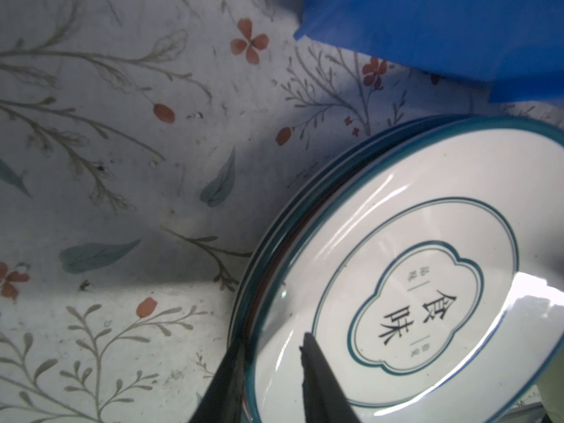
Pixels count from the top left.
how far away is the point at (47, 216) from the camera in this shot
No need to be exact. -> roughly 4in
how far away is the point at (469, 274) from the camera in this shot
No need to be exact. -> roughly 6in
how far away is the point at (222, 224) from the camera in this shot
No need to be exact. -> roughly 4in
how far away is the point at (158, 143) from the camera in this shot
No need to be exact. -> roughly 4in
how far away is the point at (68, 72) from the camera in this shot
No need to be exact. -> roughly 3in
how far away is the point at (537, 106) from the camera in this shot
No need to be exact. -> roughly 6in
